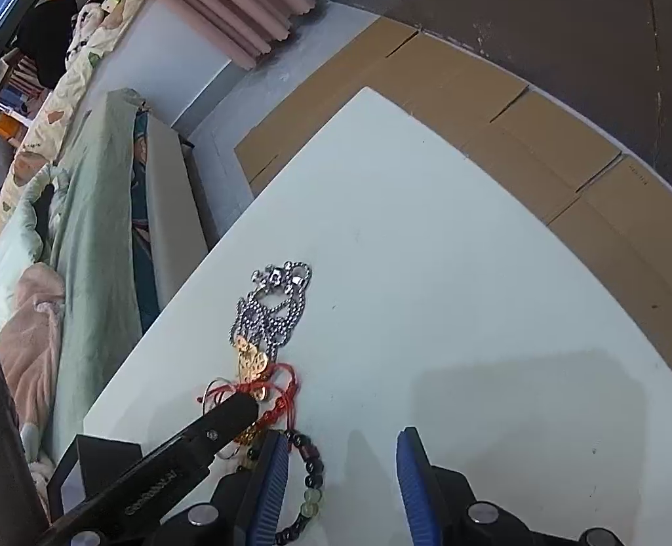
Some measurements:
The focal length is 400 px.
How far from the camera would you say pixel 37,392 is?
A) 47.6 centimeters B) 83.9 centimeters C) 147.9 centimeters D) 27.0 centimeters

A

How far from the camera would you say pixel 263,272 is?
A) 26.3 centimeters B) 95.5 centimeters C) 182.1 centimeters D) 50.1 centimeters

A

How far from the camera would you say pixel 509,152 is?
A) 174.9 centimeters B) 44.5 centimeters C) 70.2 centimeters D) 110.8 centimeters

C

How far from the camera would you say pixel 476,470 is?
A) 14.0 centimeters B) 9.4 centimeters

A

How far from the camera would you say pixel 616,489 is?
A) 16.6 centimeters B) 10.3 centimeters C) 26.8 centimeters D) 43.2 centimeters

B

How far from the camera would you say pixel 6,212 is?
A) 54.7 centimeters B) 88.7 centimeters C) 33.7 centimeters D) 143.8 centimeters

D

